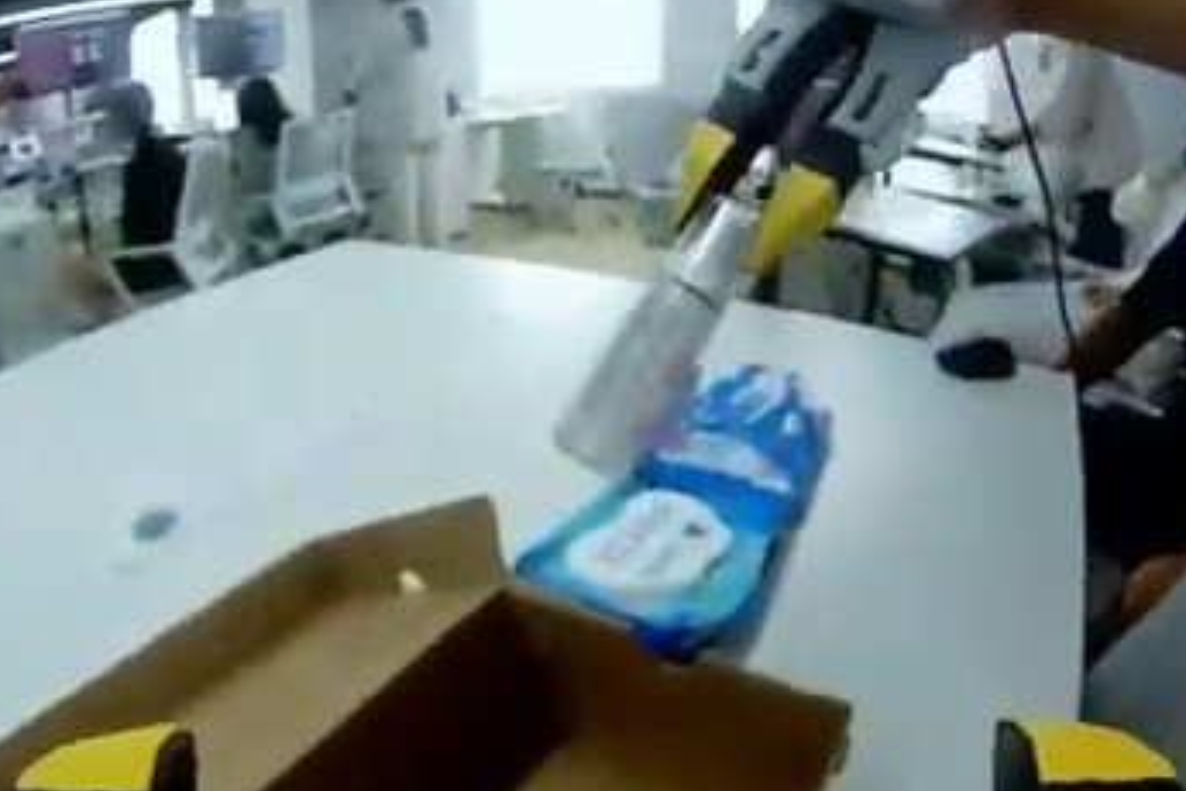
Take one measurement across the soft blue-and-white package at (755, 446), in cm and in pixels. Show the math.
True size ~ 10.6 cm
Endpoints: (690, 415), (820, 478)
Size in the image = sqrt((820 - 690)**2 + (478 - 415)**2) = 144 px
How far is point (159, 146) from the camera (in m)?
2.165
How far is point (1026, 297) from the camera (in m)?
1.512
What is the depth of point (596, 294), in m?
0.935
